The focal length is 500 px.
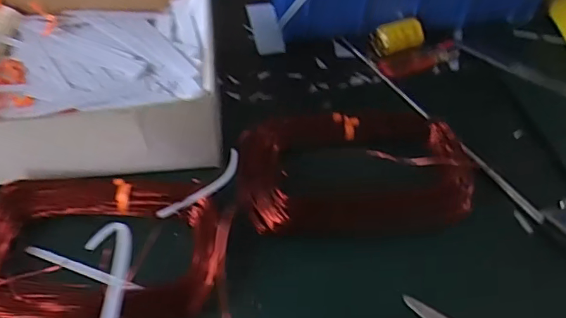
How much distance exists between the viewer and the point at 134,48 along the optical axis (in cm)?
44.0

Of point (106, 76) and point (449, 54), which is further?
point (449, 54)

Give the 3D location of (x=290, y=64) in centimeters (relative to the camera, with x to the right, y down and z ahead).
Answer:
(0.7, -9.6, 50.1)

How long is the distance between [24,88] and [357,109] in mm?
287

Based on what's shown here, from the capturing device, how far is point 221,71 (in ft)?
1.616

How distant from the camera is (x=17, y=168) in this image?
376mm

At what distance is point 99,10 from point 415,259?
0.363 metres

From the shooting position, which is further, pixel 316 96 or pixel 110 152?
pixel 316 96

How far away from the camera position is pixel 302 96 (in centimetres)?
47.0

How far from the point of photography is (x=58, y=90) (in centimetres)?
41.1

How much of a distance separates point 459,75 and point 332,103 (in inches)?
8.81

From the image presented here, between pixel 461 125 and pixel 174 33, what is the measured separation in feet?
1.127

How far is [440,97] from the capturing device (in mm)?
624

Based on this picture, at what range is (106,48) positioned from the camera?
439mm

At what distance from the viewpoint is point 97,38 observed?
0.446 m

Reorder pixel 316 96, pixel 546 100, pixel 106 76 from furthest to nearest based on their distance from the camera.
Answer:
pixel 546 100 > pixel 316 96 > pixel 106 76

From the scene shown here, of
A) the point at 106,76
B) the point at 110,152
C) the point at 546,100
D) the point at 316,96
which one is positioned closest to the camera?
the point at 110,152

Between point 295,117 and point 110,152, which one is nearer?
point 110,152

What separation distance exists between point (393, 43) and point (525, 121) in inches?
5.90

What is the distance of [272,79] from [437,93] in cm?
25.2

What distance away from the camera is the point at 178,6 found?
0.460 meters

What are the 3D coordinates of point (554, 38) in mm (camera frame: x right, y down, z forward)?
(286, -127, 521)

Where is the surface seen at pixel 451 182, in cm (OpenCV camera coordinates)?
(13.1, 1.9, 38.7)
